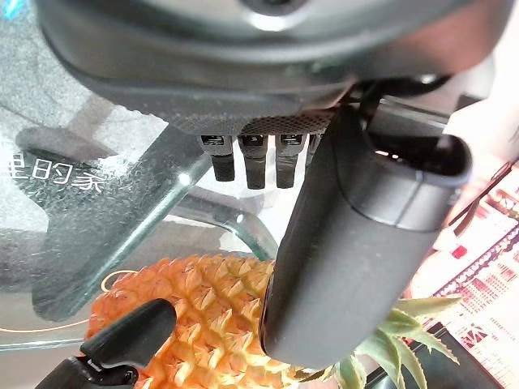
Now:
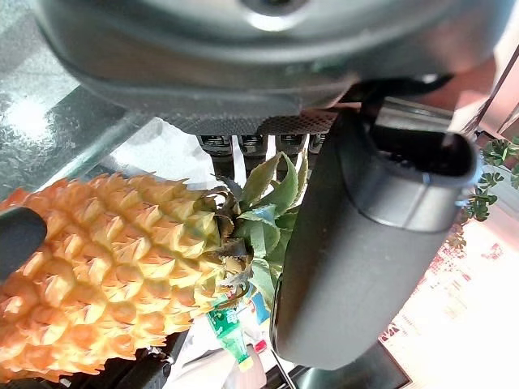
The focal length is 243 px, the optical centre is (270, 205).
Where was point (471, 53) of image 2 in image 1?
on the gripper
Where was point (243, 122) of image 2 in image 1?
on the gripper
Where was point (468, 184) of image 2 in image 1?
on the gripper
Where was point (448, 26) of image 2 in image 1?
on the gripper
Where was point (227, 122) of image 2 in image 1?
on the gripper
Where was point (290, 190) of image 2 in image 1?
hidden
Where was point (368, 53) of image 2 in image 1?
on the gripper
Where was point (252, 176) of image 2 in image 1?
moved
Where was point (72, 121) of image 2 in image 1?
[152, 157]
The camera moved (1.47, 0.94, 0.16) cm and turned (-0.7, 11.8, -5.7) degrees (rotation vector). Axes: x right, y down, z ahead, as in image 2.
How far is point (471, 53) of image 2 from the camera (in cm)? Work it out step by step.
Match in image 1: it moves with the camera, so can't triangulate
Depth ~ 4.4 cm
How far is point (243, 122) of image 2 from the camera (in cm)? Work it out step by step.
Match in image 1: it moves with the camera, so can't triangulate
Depth ~ 8.5 cm
